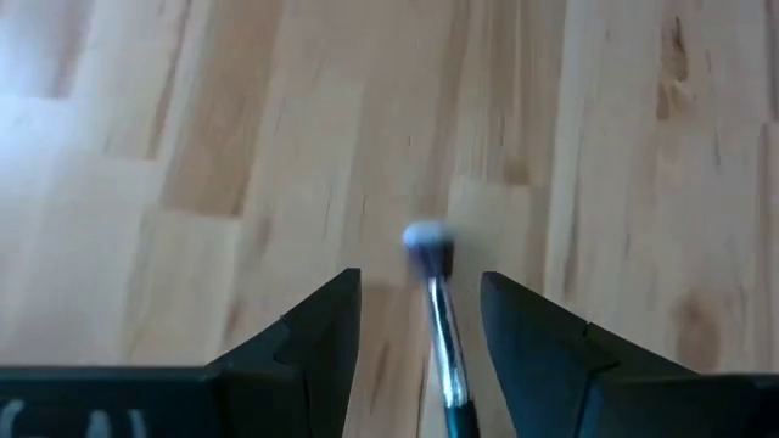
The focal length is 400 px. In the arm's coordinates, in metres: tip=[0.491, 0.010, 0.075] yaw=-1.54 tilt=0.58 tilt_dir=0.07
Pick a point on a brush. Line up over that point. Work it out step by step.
Brush: pixel (429, 237)
Spot straight below the gripper: (420, 300)
Offset right in the picture ≈ 0.004 m
Offset up in the picture ≈ 0.025 m
Picture right, in the arm's axes = (cos(yaw), sin(yaw)) = (cos(-1.54), sin(-1.54)) = (0.031, -1.000)
Picture up, in the arm's axes = (-sin(yaw), cos(yaw)) = (1.000, 0.031)
Move = offset right * picture right + offset up * picture up = 0.004 * (0.031, -1.000) + 0.025 * (1.000, 0.031) = (0.025, -0.003) m
Goal = tip + move = (0.491, 0.010) + (0.025, -0.003) = (0.516, 0.007) m
Length of the move = sqrt(0.025^2 + (-0.003)^2) = 0.025 m
Lined up before the move (within 0.02 m)? 0.025 >= 0.02, so no
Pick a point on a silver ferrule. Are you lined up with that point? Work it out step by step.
Silver ferrule: pixel (447, 347)
Spot straight below the gripper: (420, 300)
Offset right in the picture ≈ 0.009 m
Offset up in the picture ≈ -0.018 m
Picture right, in the arm's axes = (cos(yaw), sin(yaw)) = (cos(-1.54), sin(-1.54)) = (0.031, -1.000)
Picture up, in the arm's axes = (-sin(yaw), cos(yaw)) = (1.000, 0.031)
Move = offset right * picture right + offset up * picture up = 0.009 * (0.031, -1.000) + (-0.018) * (1.000, 0.031) = (-0.018, -0.010) m
Goal = tip + move = (0.491, 0.010) + (-0.018, -0.010) = (0.473, 0.000) m
Length of the move = sqrt((-0.018)^2 + (-0.010)^2) = 0.021 m
Lined up (within 0.02 m)? 0.021 >= 0.02, so no
